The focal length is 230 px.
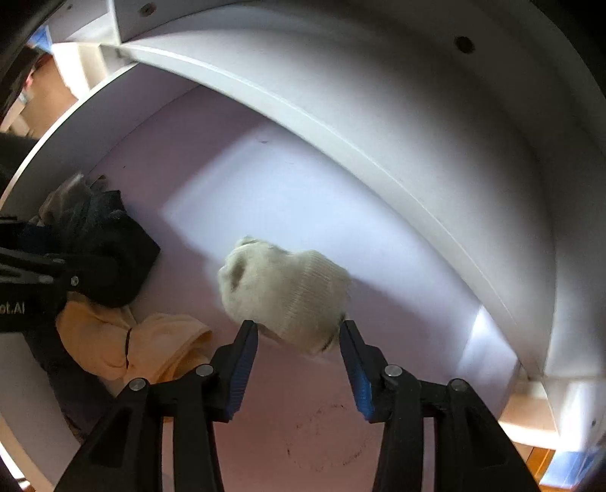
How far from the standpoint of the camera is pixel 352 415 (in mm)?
163

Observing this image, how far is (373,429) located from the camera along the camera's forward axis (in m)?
0.162

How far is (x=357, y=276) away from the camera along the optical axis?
0.201 metres

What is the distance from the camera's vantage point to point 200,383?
2.65 inches

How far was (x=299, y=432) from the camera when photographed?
151 mm

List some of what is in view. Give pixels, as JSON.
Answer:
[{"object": "cream sock ball", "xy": [284, 291]}]

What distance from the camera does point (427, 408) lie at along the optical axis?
2.39 inches

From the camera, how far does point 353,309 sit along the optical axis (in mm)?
192
